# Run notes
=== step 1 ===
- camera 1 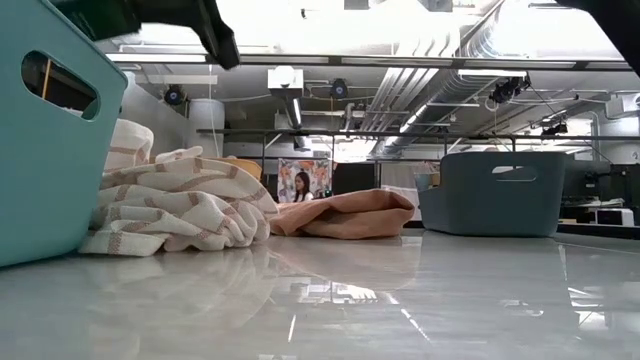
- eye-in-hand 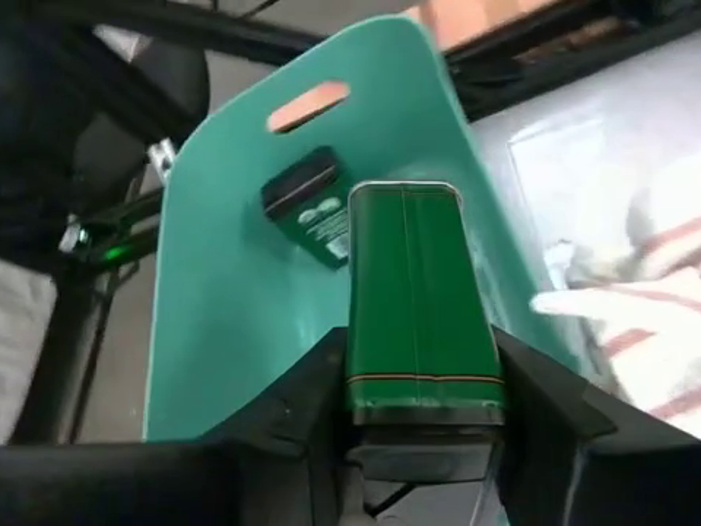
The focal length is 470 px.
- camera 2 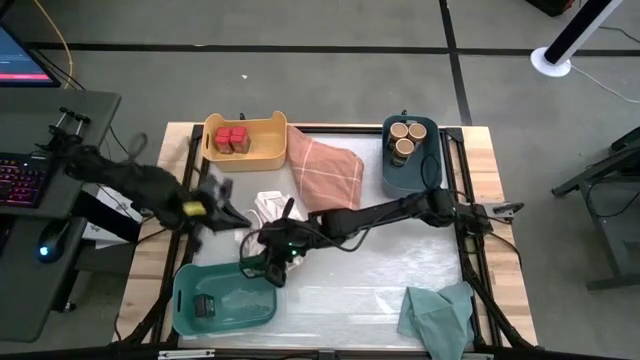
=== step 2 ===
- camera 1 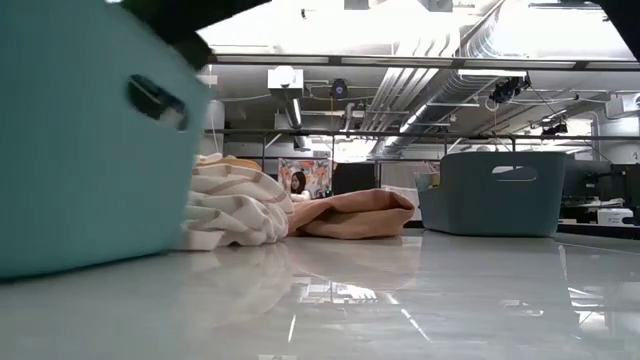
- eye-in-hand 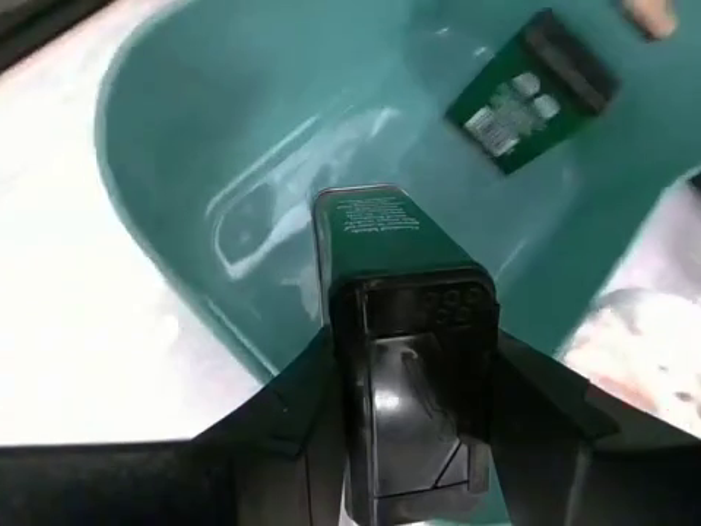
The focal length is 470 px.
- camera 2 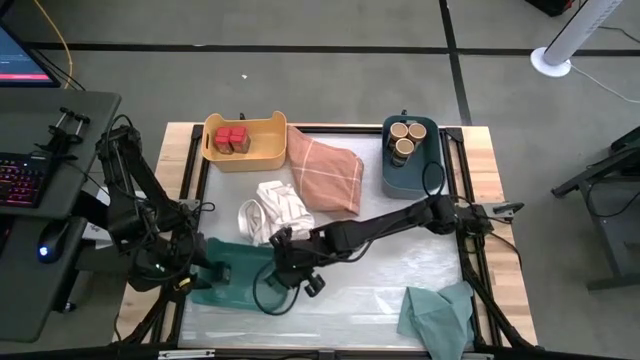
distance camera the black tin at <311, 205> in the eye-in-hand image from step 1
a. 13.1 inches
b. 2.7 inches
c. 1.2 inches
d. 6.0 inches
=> a
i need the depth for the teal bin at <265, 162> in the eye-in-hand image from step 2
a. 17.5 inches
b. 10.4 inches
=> b
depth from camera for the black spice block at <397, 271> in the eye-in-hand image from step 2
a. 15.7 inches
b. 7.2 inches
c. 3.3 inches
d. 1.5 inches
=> c
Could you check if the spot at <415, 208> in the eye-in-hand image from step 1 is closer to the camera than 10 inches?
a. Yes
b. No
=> a
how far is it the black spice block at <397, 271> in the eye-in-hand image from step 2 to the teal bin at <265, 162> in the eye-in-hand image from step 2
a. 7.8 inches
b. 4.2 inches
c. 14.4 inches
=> a
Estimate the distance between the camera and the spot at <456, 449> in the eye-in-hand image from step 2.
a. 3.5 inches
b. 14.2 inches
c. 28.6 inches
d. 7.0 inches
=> a
